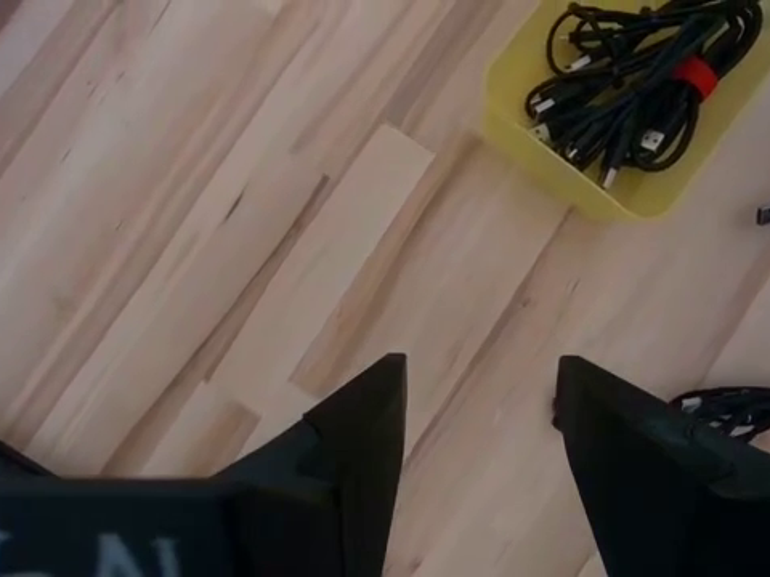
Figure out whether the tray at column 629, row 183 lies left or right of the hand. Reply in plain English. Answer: That's right.
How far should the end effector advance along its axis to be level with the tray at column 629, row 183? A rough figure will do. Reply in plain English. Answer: Roughly 26 centimetres.
